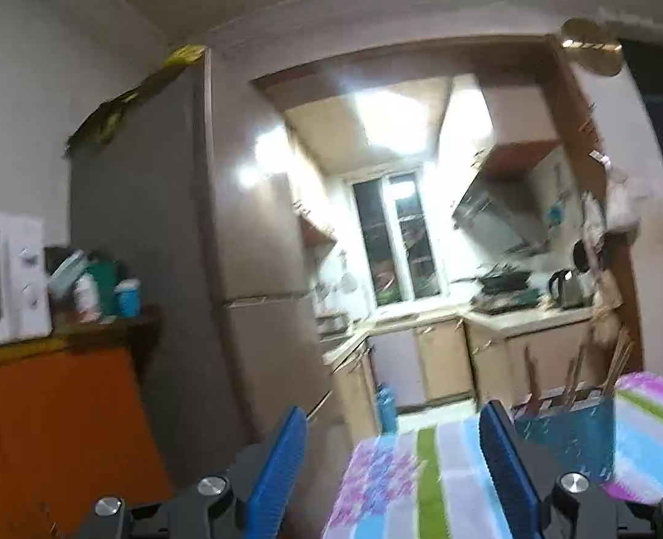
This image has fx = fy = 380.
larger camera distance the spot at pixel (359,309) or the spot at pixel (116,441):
the spot at pixel (359,309)
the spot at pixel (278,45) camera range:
1.6 meters
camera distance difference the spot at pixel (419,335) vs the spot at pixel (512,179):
0.8 meters
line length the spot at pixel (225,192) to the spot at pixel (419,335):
2.5 meters
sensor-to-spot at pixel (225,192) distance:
0.9 meters
